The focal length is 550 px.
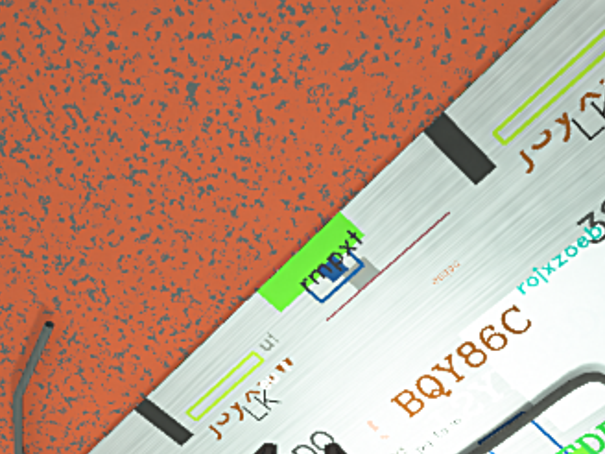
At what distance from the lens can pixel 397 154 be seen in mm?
230

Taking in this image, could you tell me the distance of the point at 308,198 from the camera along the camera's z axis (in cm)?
24.0

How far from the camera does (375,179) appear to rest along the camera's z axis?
23.3 centimetres

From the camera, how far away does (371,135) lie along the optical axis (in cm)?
22.9

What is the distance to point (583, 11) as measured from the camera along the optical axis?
20.4cm

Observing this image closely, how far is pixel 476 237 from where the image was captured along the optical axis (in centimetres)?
23.7
